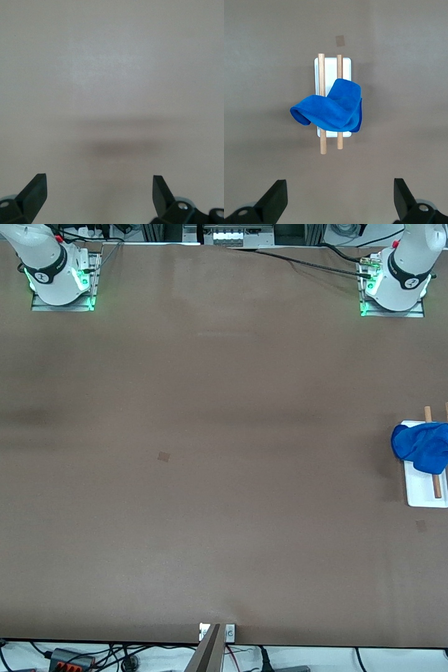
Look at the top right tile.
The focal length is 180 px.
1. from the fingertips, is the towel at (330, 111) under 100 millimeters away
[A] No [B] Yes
A
